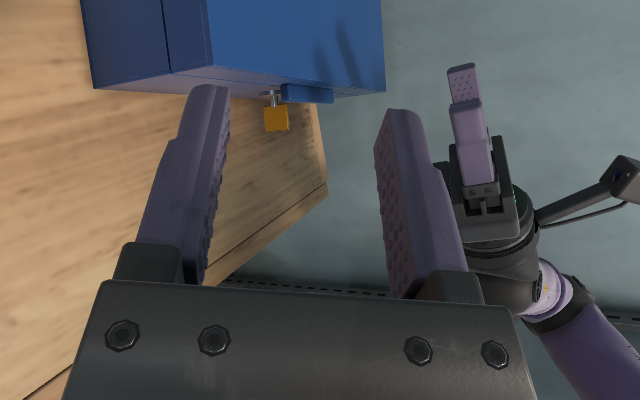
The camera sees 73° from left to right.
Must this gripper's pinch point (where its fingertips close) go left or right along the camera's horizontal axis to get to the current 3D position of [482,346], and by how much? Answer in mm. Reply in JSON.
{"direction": "right", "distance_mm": 30}

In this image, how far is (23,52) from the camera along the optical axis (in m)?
0.214

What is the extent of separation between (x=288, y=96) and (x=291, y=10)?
5.3 centimetres

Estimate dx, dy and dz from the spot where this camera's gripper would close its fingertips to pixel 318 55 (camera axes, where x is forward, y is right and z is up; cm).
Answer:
(17.0, 0.3, 7.5)

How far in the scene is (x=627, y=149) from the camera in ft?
2.414

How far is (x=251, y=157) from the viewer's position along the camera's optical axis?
0.378m

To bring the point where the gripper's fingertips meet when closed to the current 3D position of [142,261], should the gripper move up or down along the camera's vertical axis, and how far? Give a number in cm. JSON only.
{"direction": "down", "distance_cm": 3.5}

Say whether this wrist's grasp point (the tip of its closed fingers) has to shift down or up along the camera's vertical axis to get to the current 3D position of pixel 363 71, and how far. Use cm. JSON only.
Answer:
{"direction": "up", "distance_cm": 8.6}

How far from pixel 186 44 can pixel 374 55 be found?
0.224m

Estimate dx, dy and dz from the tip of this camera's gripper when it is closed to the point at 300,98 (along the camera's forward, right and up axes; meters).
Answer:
(0.176, -0.010, 0.047)

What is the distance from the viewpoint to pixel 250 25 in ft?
0.756

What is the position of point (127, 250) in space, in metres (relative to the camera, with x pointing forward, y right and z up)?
(0.079, -0.035, -0.009)

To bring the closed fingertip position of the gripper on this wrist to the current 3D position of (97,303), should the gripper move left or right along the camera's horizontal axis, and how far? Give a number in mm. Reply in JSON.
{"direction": "left", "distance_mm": 29}

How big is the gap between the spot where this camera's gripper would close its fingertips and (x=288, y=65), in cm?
14.8

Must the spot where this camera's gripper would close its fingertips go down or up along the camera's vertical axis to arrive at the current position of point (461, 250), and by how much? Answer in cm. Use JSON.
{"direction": "down", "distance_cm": 3.5}

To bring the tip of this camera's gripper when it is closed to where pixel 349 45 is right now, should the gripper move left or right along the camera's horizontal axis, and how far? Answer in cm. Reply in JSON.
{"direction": "right", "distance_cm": 2.7}

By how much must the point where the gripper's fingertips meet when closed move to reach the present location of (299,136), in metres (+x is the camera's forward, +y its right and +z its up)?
(0.323, -0.017, 0.042)

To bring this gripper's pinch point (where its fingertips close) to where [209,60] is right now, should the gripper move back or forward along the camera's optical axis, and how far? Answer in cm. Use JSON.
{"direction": "forward", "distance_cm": 7.8}

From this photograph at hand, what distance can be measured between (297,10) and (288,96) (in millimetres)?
53

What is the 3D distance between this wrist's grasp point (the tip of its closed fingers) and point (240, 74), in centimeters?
12.7
